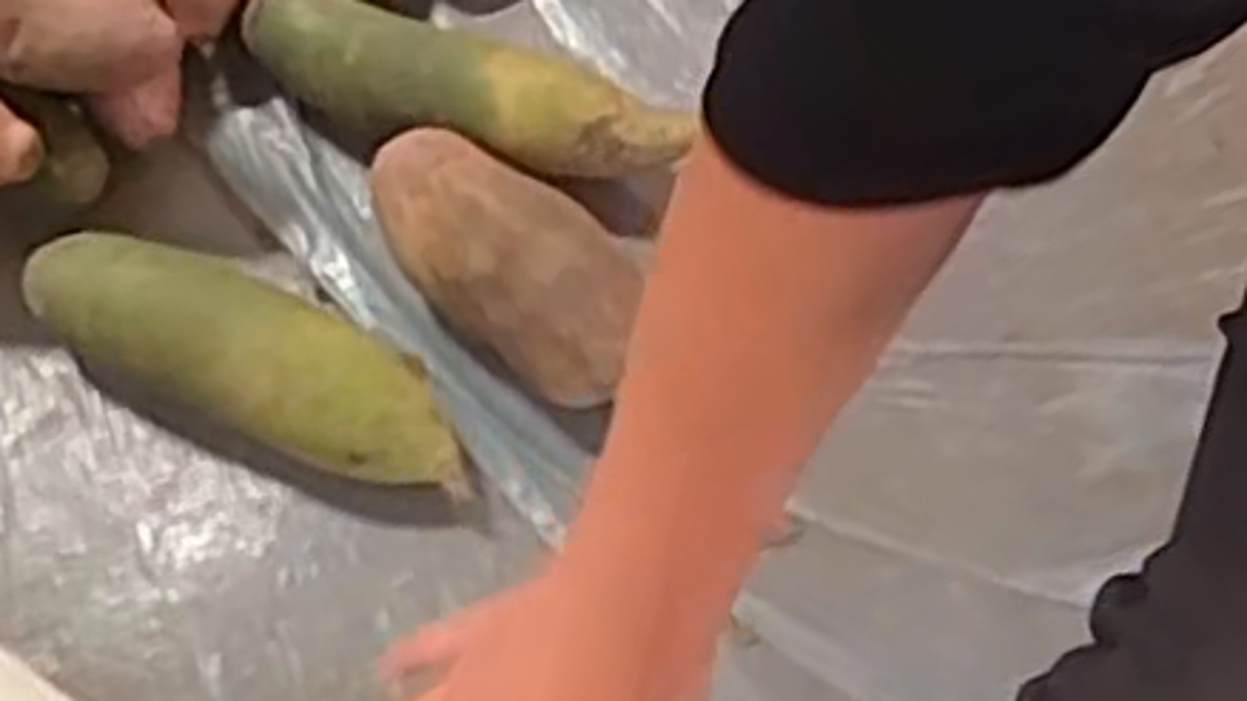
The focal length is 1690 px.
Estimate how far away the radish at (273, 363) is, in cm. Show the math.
Endpoints: (25, 262), (466, 465)
Physical size ≈ 20.2 cm
Apparent size = √((466 − 25)² + (465 − 262)²) = 485 px
Depth = focal length × physical size / apparent size = 1690 × 20.2 / 485 = 70.4 cm
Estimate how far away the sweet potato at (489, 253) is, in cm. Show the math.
Endpoints: (377, 153), (626, 356)
Physical size ≈ 13.6 cm
Apparent size = √((626 − 377)² + (356 − 153)²) = 321 px
Depth = focal length × physical size / apparent size = 1690 × 13.6 / 321 = 71.6 cm
